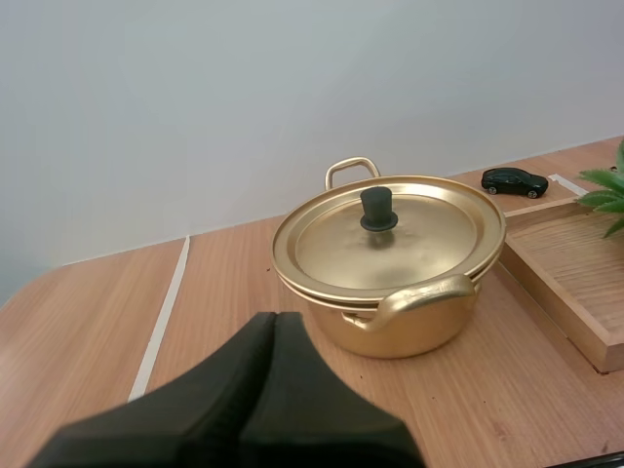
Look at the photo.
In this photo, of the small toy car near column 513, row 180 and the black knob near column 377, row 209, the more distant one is the small toy car.
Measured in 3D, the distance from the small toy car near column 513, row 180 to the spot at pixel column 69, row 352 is 48.6 centimeters.
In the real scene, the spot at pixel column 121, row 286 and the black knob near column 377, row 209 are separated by 32.6 centimeters, point to point.
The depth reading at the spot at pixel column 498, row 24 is 41.4 centimeters.
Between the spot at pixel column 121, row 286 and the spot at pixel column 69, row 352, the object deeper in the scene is the spot at pixel column 121, row 286.
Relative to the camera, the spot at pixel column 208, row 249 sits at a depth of 46.4 centimeters.
